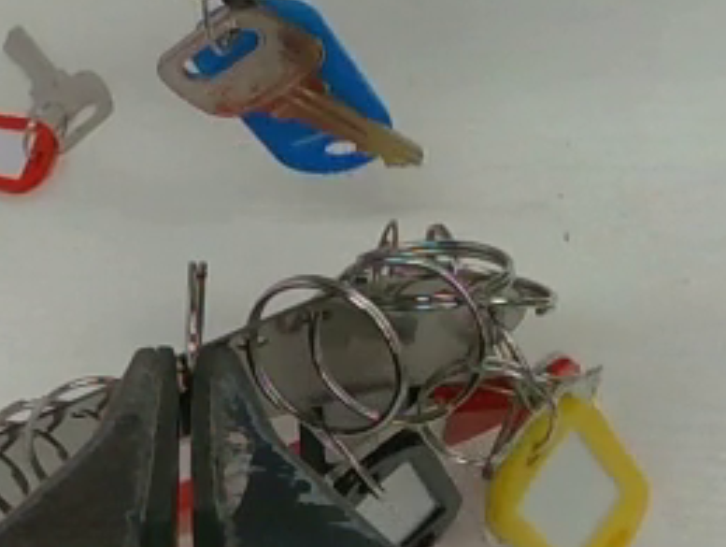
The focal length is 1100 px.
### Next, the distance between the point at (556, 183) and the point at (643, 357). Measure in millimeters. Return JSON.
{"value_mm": 44}

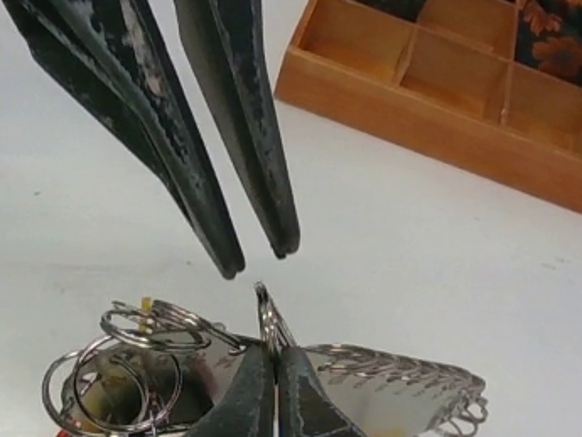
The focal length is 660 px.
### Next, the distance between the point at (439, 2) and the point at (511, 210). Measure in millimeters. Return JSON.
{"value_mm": 203}

